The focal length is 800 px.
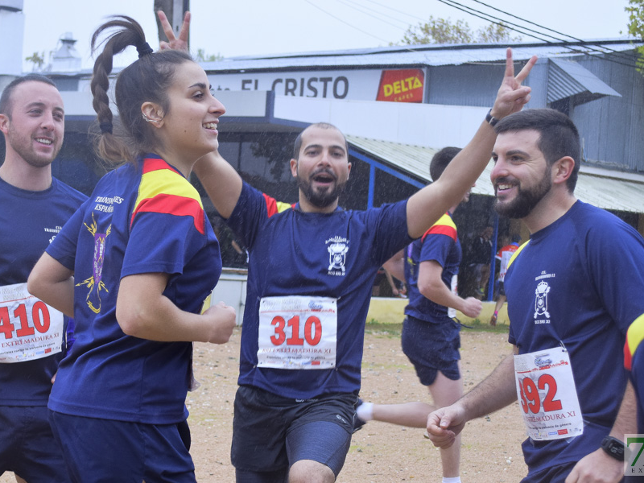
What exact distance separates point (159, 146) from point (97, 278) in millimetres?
493

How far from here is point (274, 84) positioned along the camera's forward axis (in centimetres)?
2611

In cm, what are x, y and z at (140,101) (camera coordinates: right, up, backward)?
(-62, 48, -269)

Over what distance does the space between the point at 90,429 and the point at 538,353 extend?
1.68 m

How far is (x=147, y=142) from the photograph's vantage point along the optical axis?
268cm

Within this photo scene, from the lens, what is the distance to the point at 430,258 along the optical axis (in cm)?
592

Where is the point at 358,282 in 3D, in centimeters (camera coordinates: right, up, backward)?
(17, -19, -373)

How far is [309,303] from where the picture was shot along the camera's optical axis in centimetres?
365

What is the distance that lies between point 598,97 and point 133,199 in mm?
22724

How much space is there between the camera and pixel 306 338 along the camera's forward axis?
360 centimetres

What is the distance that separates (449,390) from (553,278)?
2.98m

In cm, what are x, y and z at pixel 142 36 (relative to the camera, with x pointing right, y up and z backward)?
(-66, 76, -292)

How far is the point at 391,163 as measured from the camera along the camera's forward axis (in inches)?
663

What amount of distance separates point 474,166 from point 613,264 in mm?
733

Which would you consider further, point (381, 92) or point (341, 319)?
point (381, 92)

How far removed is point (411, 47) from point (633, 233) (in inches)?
1045

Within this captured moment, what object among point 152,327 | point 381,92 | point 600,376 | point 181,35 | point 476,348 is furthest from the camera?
point 381,92

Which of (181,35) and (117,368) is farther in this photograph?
(181,35)

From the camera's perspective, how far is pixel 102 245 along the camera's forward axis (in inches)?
100

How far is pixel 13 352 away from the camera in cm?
346

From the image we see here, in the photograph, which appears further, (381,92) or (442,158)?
(381,92)

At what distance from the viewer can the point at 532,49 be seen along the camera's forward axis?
1028 inches

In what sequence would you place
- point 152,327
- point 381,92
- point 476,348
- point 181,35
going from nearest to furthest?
point 152,327 < point 181,35 < point 476,348 < point 381,92
